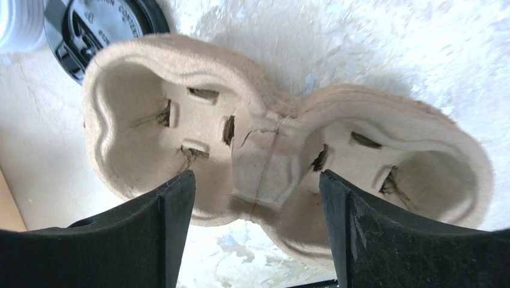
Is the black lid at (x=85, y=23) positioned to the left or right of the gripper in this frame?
Left
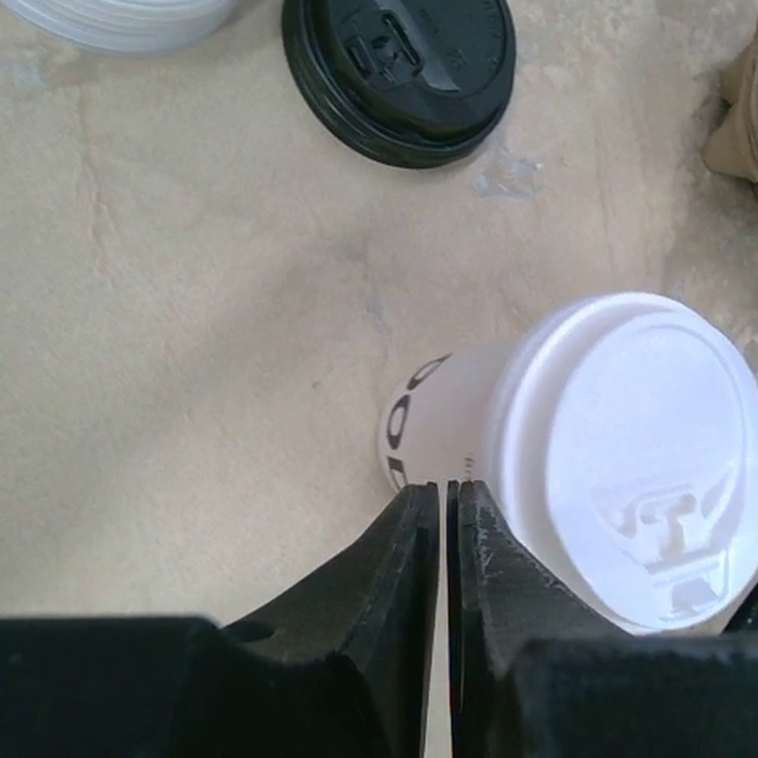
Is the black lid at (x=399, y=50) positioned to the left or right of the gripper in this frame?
Left
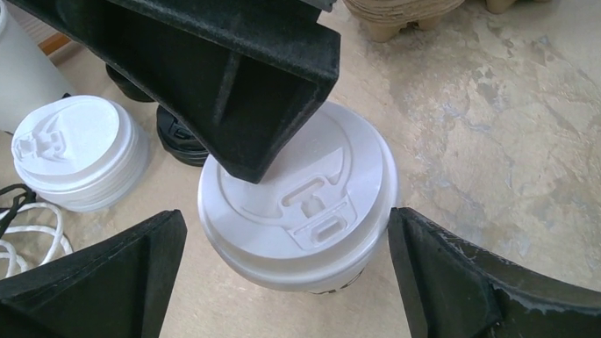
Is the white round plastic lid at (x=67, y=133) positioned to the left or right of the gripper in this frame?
Left
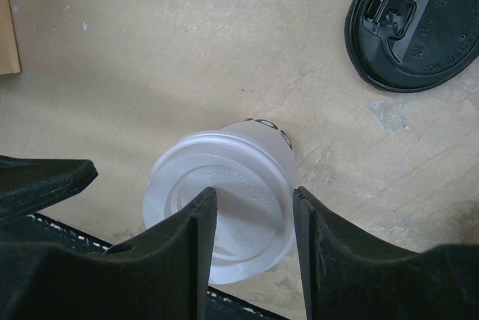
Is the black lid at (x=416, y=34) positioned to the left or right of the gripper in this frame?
Right
